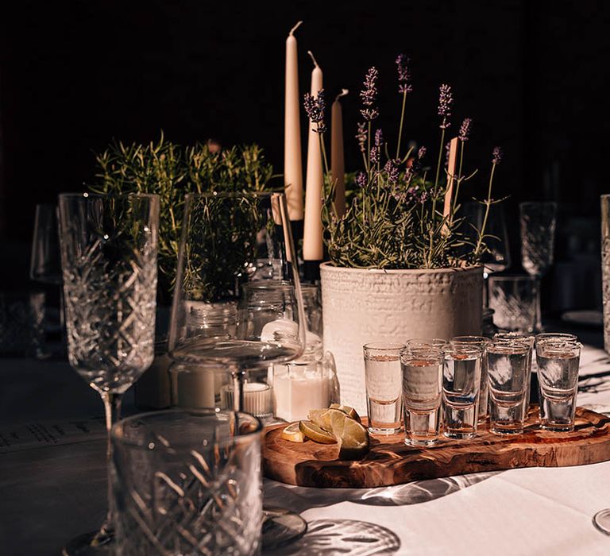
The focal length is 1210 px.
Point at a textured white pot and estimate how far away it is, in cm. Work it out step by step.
Position in the image: (393, 314)
Edge pixels: (325, 336), (482, 282)
Apparent size = √((482 − 325)² + (336 − 282)²) = 166 px
Physical size ≈ 15.3 cm
Distance from the camera = focal length × physical size ÷ apparent size = 1210 × 15.3 ÷ 166 = 111.5 cm
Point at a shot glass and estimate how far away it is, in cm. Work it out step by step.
Position in the image: (422, 394)
Edge pixels: (422, 348), (422, 445)
Apparent size = 445 − 348 = 97 px
Physical size ≈ 8.3 cm
Distance from the camera = focal length × physical size ÷ apparent size = 1210 × 8.3 ÷ 97 = 103.5 cm
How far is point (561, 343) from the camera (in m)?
1.058
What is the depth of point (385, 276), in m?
1.101
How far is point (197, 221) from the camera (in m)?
0.929
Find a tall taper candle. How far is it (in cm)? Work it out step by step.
Position in the image: (314, 185)
Edge pixels: (312, 55), (312, 260)
Apparent size = 260 − 55 = 205 px
Physical size ≈ 20.5 cm
Distance from the camera = focal length × physical size ÷ apparent size = 1210 × 20.5 ÷ 205 = 121.0 cm
